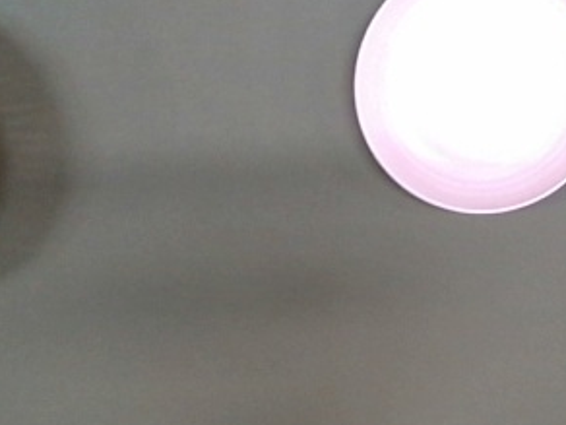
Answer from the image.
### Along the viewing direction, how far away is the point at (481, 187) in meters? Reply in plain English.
0.582 metres from the camera.

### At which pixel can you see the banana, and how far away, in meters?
I can't find the banana in this picture.

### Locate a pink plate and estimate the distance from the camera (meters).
(485, 80), 0.572 metres

